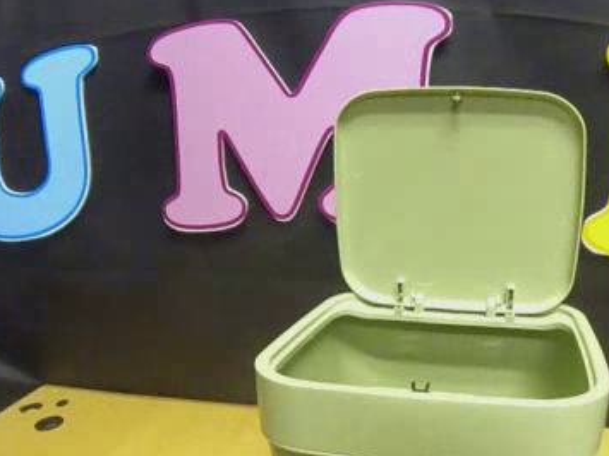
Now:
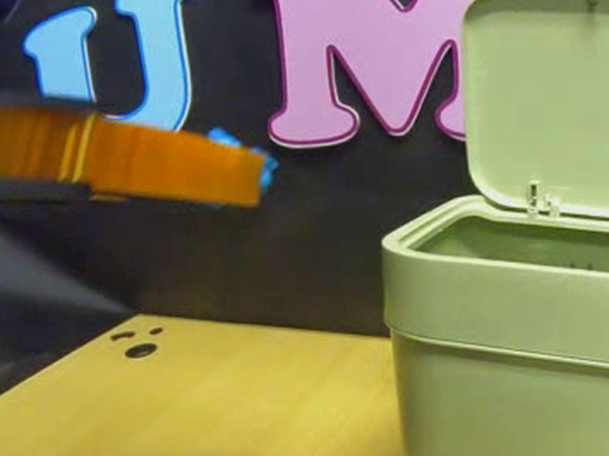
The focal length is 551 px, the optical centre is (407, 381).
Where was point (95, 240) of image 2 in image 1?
[0, 312]
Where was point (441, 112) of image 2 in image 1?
[323, 199]
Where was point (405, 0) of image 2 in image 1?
[292, 85]
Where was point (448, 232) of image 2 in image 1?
[323, 333]
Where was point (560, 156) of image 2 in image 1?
[423, 254]
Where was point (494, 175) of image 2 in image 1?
[364, 274]
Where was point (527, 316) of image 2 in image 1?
[379, 431]
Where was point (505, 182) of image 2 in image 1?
[374, 280]
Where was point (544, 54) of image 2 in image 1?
[410, 155]
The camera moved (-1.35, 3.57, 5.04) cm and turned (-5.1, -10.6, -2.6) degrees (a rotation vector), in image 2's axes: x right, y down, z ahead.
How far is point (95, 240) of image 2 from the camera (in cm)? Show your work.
Match in image 1: (0, 312)
Lens distortion: too large to triangulate
Depth by eye ~ 79.5 cm
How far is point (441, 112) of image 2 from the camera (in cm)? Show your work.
Match in image 1: (323, 199)
Lens distortion: too large to triangulate
Depth by eye ~ 52.2 cm
